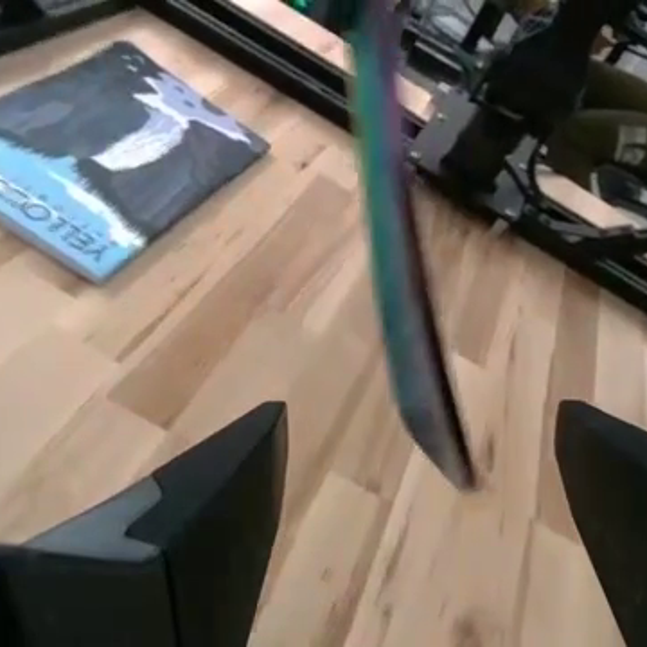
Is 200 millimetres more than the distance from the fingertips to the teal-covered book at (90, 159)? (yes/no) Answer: no
